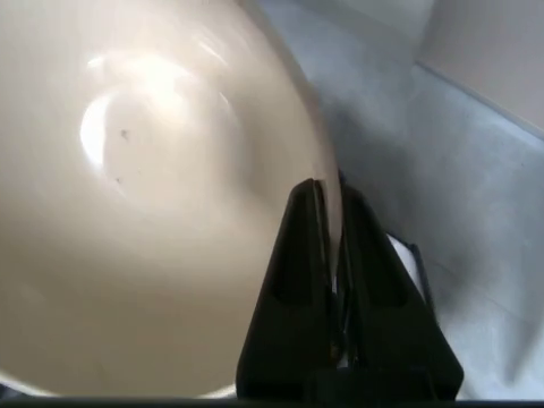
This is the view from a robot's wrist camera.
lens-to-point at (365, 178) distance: 25 inches
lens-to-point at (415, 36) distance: 16 inches
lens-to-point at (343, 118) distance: 25 inches
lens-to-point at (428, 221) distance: 24 inches
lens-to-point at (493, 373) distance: 23 inches
